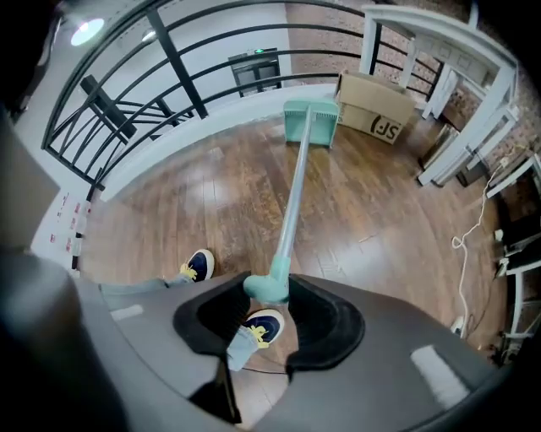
<question>Depth to the point at (232,175), please. Tell me briefly.</question>
<answer>Estimated at 0.58 m.</answer>
<question>Tell me the distance between the camera and the floor at (195,195). Answer in a sentence.</question>
<answer>That's 0.57 m.</answer>
<question>Which sits further from the lens, the point at (241,267) or the point at (231,200)? Tell me briefly.</question>
<answer>the point at (231,200)</answer>
<question>The point at (341,103) is how far from the camera? Answer in a sentence.</question>
<answer>It's 0.50 m away.</answer>
<question>Range to the point at (155,226)? Tell me briefly.</question>
<answer>Roughly 0.54 m.</answer>
<question>Tell me the distance from the viewpoint to the point at (381,182). Answer in a sentence.</question>
<answer>The depth is 0.44 m.</answer>
<question>How far is the floor at (195,195) to the point at (232,175)? Tell me briefly.</question>
<answer>Looks like 0.21 m.</answer>
